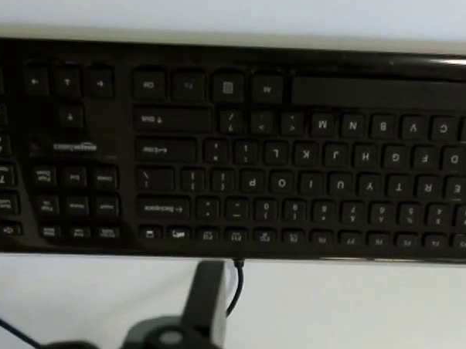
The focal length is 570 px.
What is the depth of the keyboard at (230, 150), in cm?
36.8
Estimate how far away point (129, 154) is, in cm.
35.8
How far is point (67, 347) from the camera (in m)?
0.11
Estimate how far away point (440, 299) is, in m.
0.42
